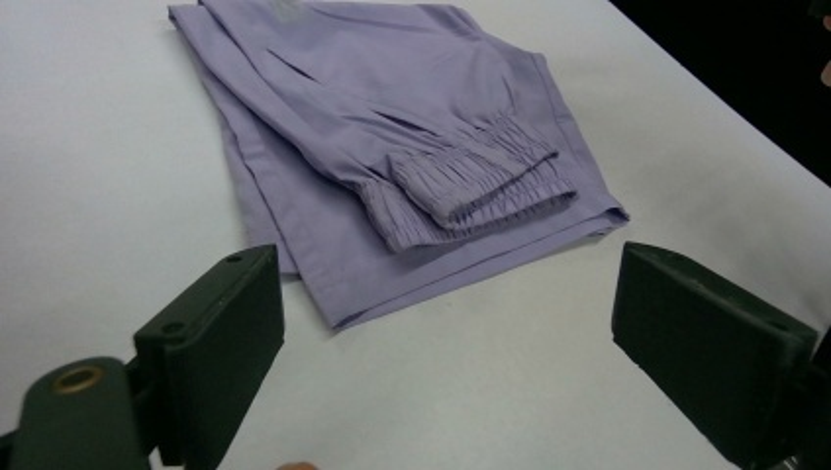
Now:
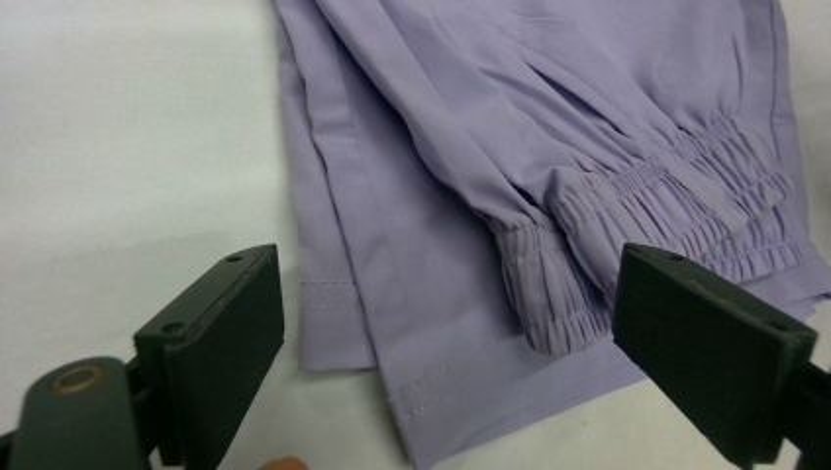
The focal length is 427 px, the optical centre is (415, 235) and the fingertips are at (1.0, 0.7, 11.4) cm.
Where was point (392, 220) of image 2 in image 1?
[297, 197]
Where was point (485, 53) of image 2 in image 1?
[343, 108]
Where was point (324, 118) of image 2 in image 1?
[249, 152]
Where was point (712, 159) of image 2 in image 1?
[498, 140]
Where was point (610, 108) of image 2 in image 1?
[426, 124]
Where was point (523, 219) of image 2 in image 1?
[370, 180]
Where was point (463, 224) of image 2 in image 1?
[342, 196]
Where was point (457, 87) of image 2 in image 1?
[325, 125]
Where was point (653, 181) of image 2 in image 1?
[460, 156]
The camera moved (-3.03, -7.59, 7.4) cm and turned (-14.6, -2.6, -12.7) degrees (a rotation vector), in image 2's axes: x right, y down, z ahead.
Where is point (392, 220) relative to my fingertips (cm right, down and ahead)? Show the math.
In image 1: (297, 197)
Lens distortion: small
With the camera's turn undone = (297, 197) rotated by (14.6, 2.6, 12.7) degrees = (335, 59)
Disparity in y = 59 - 220 = -161 px
Pixels from centre = 59 - 235 = -176 px
Depth = (focal length * move down - pixels from centre * move ahead) / disparity = (427 * (-7.59) - (-176) * 7.4) / (-161) = (-3240.93 - (-1302.4)) / (-161) = -1938.53 / (-161) = 12.0 cm
Right of the camera = (x - centre x) * depth / focal length = (392 - 415) * 12.0 / 427 = -0.6 cm
Down from the camera = (y - centre y) * depth / focal length = (220 - 235) * 12.0 / 427 = -0.4 cm
Offset = (right, down, depth) - fingertips = (-0.6, -0.4, 12.0) - (1.0, 0.7, 11.4) = (-1.6, -1.1, 0.6) cm
Between the fingers? maybe
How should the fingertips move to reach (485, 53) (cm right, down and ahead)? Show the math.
In image 1: (343, 108)
Lens distortion: small
With the camera's turn undone = (343, 108) rotated by (14.6, 2.6, 12.7) degrees = (401, -34)
Disparity in y = -34 - 53 = -87 px
Pixels from centre = -34 - 235 = -269 px
Depth = (focal length * move down - pixels from centre * move ahead) / disparity = (427 * (-7.59) - (-269) * 7.4) / (-87) = (-3240.93 - (-1990.6)) / (-87) = -1250.33 / (-87) = 14.4 cm
Right of the camera = (x - centre x) * depth / focal length = (485 - 415) * 14.4 / 427 = 2.4 cm
Down from the camera = (y - centre y) * depth / focal length = (53 - 235) * 14.4 / 427 = -6.1 cm
Offset = (right, down, depth) - fingertips = (2.4, -6.1, 14.4) - (1.0, 0.7, 11.4) = (1.4, -6.8, 3.0) cm
Between the fingers? no
